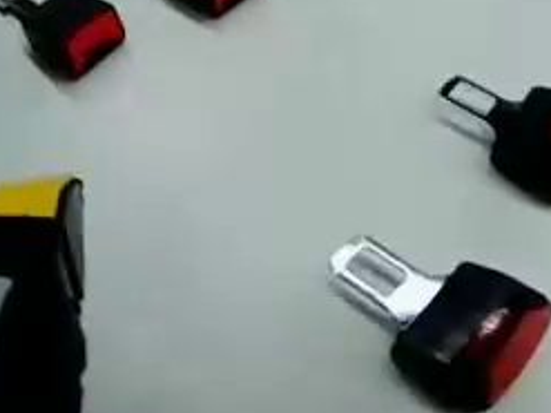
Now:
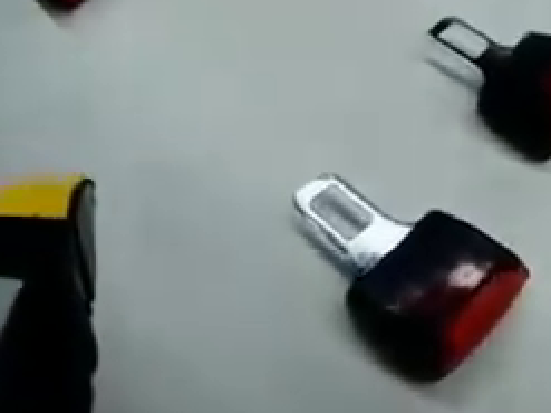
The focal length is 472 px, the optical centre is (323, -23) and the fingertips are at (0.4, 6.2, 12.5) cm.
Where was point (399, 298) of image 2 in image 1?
[443, 346]
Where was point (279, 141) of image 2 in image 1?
[301, 207]
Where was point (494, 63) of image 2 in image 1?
[503, 118]
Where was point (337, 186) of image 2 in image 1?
[370, 248]
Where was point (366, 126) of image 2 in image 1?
[388, 186]
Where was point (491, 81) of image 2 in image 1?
[502, 135]
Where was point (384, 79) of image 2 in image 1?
[397, 140]
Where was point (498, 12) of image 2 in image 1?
[499, 65]
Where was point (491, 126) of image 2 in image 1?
[505, 176]
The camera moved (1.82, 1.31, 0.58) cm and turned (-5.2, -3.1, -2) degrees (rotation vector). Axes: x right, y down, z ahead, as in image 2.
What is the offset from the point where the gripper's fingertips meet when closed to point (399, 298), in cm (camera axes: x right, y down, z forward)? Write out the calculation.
Match in image 1: (443, 346)
Lens distortion: too large to triangulate
Estimated depth ≈ 11.7 cm
Right of the camera ≈ 2.3 cm
Down from the camera ≈ 9.7 cm
Offset = (right, down, depth) − fingertips = (2.3, 9.7, 11.7) − (0.4, 6.2, 12.5) = (1.9, 3.5, -0.8) cm
Between the fingers? no
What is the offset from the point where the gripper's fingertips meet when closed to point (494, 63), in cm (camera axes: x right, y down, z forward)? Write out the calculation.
Match in image 1: (503, 118)
Lens distortion: too large to triangulate
Estimated depth ≈ 20.1 cm
Right of the camera ≈ 7.7 cm
Down from the camera ≈ 3.9 cm
Offset = (right, down, depth) − fingertips = (7.7, 3.9, 20.1) − (0.4, 6.2, 12.5) = (7.3, -2.3, 7.6) cm
Between the fingers? no
